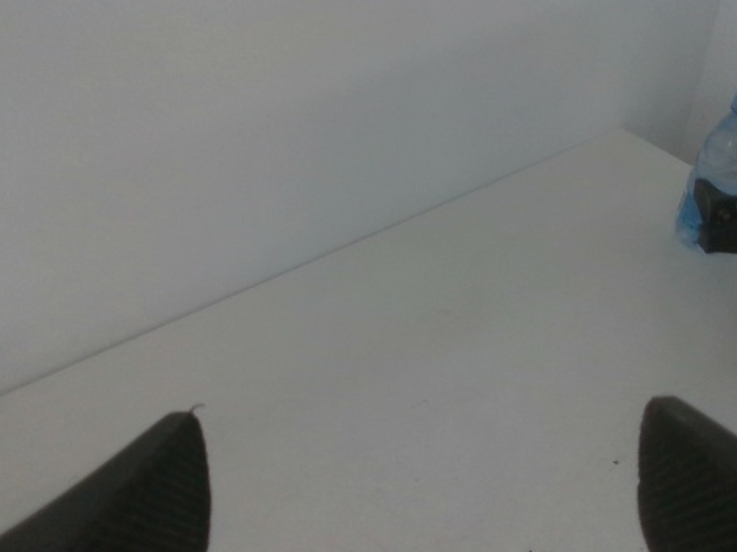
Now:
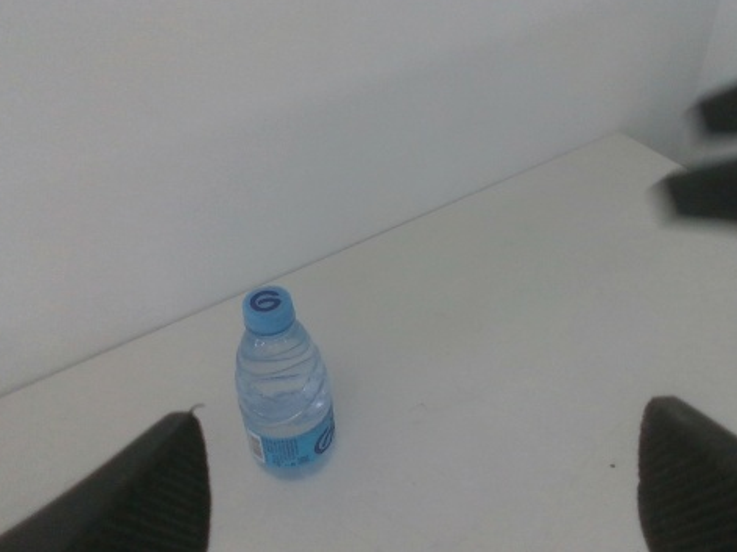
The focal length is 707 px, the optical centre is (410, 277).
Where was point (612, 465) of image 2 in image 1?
[615, 462]
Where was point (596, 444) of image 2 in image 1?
[599, 442]
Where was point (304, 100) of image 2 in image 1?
[307, 97]
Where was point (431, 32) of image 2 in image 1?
[434, 28]
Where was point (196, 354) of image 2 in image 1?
[199, 350]
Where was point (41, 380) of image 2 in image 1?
[44, 376]
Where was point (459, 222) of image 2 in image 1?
[461, 219]
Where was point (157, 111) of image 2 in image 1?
[160, 108]
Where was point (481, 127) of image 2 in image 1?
[483, 124]
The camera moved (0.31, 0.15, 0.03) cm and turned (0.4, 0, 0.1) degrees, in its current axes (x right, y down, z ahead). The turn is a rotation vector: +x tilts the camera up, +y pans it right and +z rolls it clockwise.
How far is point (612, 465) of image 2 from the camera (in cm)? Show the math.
Same point in image 1: (615, 462)
Lens distortion: small
With the camera's turn undone = (615, 462) rotated by (-0.4, 0, -0.1) degrees = (616, 467)
Disparity in x = 616 - 612 = 4 px, too small to triangulate
Estimated depth: about 53.8 cm
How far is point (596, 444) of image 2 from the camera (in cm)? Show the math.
Same point in image 1: (599, 442)
Lens distortion: small
With the camera's turn undone = (599, 442) rotated by (-0.4, 0, -0.1) degrees = (600, 447)
Disparity in x = 600 - 596 = 4 px, too small to triangulate
Estimated depth: about 55.1 cm
